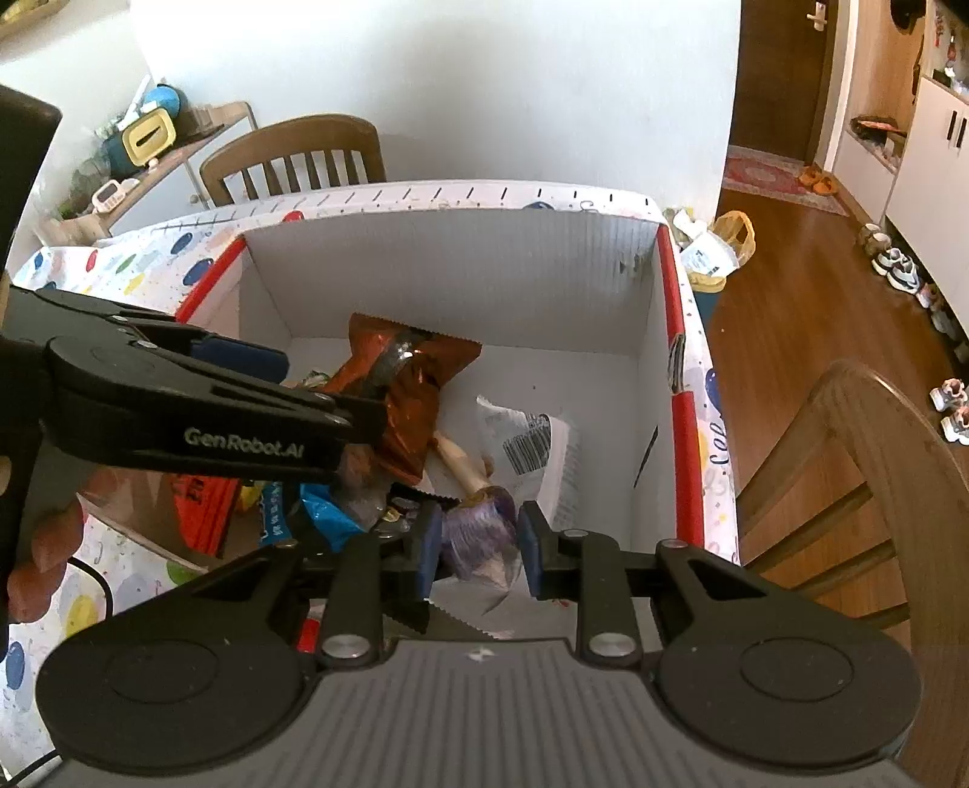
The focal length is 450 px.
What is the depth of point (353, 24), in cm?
75.8
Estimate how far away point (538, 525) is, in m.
0.109
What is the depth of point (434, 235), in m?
0.250
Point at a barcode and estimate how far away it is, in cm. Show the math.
Pixel: (526, 450)
Endpoints: (507, 457), (550, 436)
Apparent size = sqrt((550 - 507)^2 + (457 - 436)^2) = 48 px
Real size ≈ 2.4 cm
Depth = focal length * real size / apparent size = 450 * 2.4 / 48 = 22.5 cm
